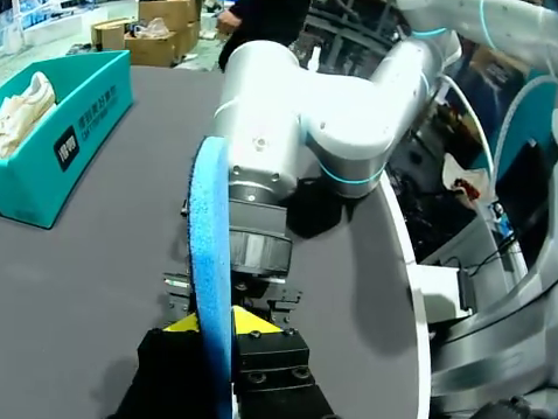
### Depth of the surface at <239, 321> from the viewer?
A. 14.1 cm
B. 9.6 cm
B

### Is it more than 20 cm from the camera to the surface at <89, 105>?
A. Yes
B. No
A

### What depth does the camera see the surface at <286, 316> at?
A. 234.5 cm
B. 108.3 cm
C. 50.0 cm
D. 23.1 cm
D

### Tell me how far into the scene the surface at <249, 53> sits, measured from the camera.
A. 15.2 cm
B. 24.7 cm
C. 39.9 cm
B

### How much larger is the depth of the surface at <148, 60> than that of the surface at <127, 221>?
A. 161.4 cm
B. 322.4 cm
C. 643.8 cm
A

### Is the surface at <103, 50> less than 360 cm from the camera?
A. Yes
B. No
A

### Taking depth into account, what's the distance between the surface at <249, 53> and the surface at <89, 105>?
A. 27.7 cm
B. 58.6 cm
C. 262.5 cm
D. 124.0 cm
A

